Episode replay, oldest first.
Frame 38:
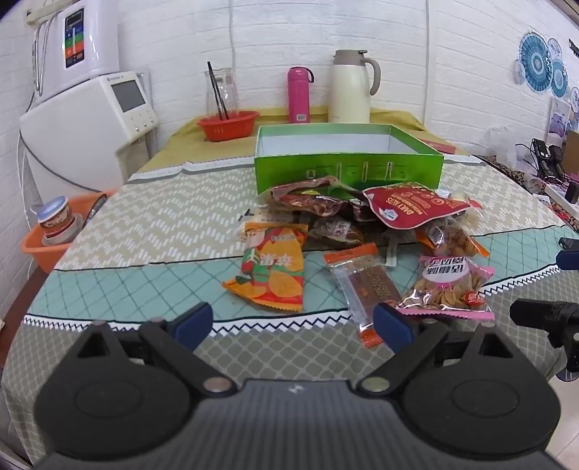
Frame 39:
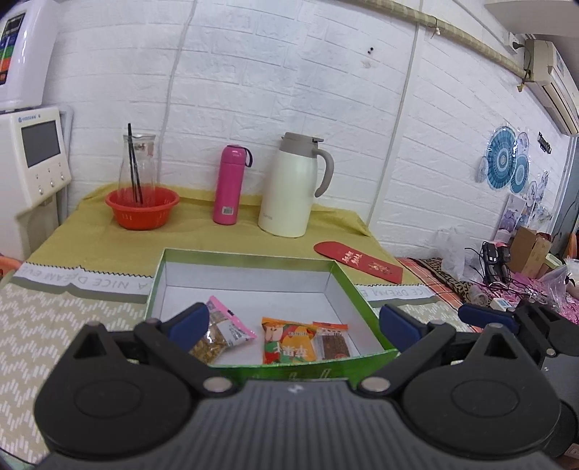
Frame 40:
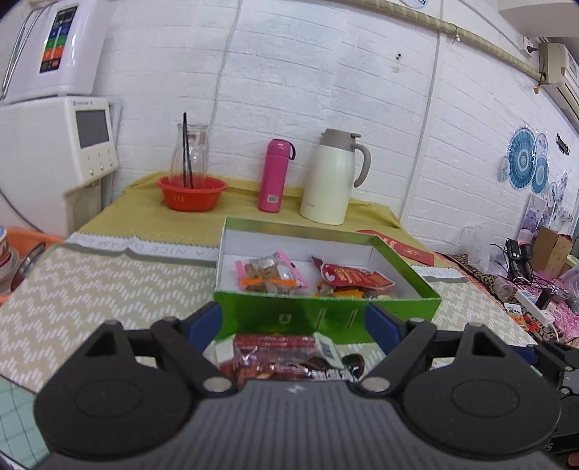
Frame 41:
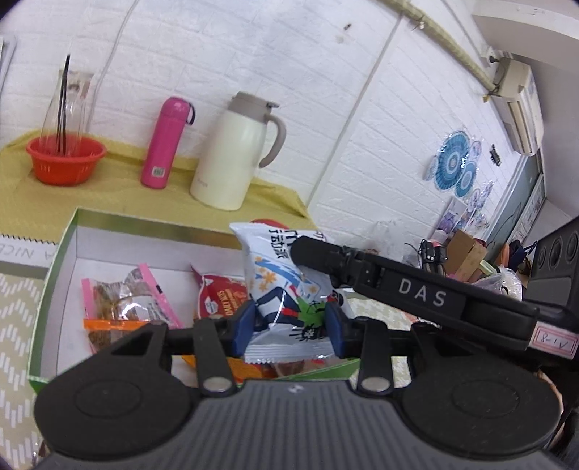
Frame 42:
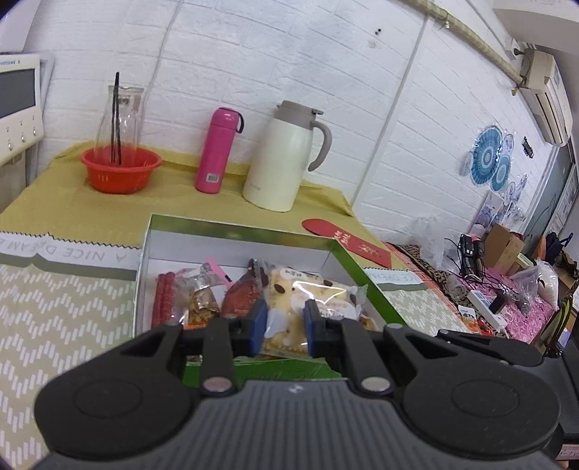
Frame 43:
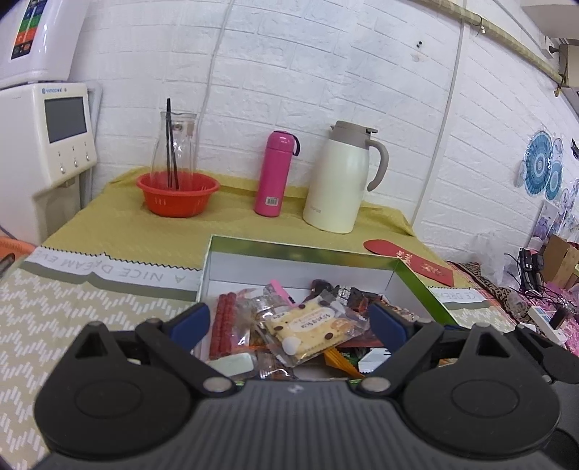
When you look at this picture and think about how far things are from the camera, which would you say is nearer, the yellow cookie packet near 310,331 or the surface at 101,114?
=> The yellow cookie packet near 310,331 sits closer.
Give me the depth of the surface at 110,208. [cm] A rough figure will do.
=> I'd say 47 centimeters.
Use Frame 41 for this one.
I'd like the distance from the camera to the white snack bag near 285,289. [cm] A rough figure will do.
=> 15 centimeters or so.
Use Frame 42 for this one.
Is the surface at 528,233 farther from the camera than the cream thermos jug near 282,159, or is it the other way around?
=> Looks like the surface at 528,233.
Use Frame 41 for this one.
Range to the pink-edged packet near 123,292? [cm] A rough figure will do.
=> 20 centimeters from the camera.
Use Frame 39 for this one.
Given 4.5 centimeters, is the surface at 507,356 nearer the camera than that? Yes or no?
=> no
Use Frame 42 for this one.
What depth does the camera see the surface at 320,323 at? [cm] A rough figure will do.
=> Roughly 11 centimeters from the viewpoint.
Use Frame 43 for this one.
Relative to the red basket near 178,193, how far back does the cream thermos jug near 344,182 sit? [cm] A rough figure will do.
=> Just about 14 centimeters.
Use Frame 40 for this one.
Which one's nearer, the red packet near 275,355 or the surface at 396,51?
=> The red packet near 275,355 is nearer the lens.
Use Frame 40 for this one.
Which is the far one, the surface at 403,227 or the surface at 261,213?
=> Looks like the surface at 403,227.
